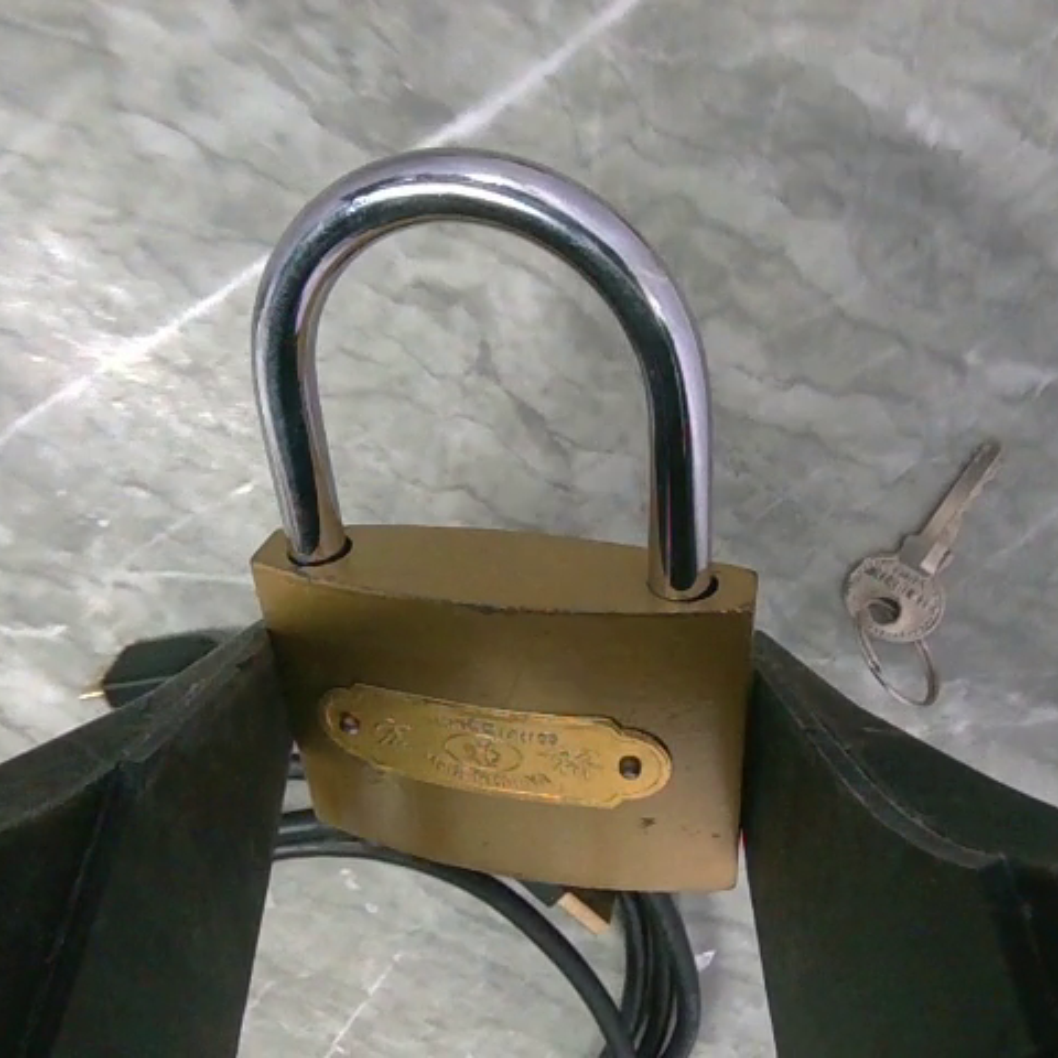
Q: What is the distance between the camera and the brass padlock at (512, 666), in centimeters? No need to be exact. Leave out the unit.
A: 12
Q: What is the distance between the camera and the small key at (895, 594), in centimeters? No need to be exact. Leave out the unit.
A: 19
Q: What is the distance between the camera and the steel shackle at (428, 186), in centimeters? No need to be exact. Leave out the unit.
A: 10
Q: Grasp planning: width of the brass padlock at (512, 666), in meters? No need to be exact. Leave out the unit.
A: 0.05
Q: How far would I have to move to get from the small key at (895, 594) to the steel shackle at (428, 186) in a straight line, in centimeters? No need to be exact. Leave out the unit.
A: 13
